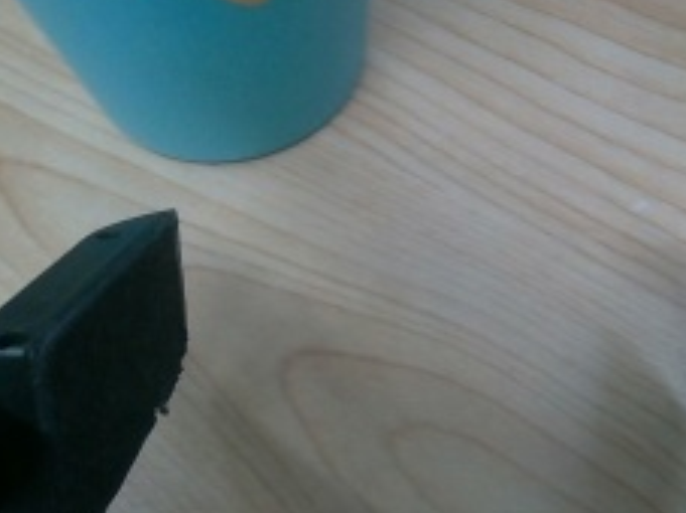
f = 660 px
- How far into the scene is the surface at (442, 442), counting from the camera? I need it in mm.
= 106
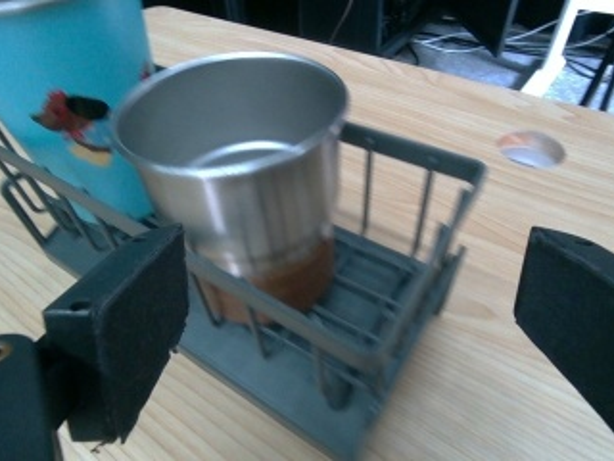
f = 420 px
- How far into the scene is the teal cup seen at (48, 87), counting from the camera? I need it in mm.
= 158
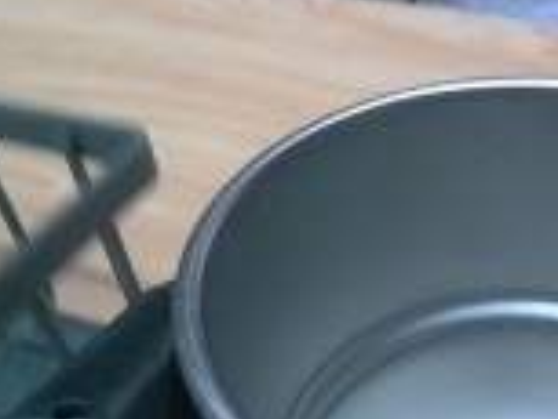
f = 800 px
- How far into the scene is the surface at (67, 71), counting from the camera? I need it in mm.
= 415
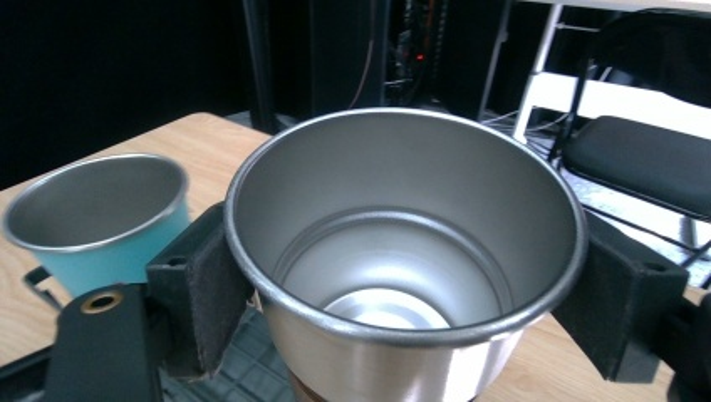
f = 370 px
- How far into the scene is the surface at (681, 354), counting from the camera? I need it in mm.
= 62
